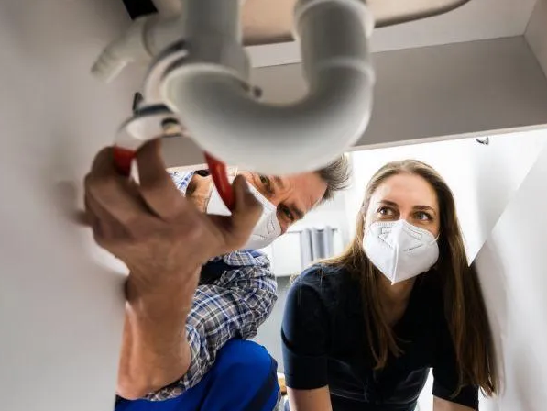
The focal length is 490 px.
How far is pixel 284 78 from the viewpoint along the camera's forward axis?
0.77 meters

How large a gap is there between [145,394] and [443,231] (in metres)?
0.82

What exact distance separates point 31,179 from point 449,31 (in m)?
0.64

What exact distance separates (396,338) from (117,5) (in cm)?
95

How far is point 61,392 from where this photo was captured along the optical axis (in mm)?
407

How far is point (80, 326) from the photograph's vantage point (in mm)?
444

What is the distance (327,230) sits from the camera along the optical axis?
270cm

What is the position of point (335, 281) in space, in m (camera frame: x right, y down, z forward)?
(0.15, 0.19, 1.21)

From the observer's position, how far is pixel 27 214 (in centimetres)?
38

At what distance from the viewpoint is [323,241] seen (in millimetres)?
2657

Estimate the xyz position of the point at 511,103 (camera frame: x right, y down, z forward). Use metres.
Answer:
(0.36, -0.16, 0.74)

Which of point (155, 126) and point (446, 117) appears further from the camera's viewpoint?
point (446, 117)

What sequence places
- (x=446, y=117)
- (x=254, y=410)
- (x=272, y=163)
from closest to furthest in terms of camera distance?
(x=272, y=163)
(x=446, y=117)
(x=254, y=410)

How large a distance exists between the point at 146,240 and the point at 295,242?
226 centimetres

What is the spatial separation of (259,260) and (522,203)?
20.9 inches

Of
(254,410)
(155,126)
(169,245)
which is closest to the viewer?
(155,126)

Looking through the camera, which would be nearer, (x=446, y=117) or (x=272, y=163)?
(x=272, y=163)

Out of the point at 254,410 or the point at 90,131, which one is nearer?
the point at 90,131

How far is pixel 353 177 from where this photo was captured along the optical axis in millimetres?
2518

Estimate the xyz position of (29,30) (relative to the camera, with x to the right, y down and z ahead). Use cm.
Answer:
(-20, -15, 41)

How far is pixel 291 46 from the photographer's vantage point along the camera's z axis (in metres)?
0.74

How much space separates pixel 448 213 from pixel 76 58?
0.97 metres

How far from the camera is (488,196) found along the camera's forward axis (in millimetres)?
1169
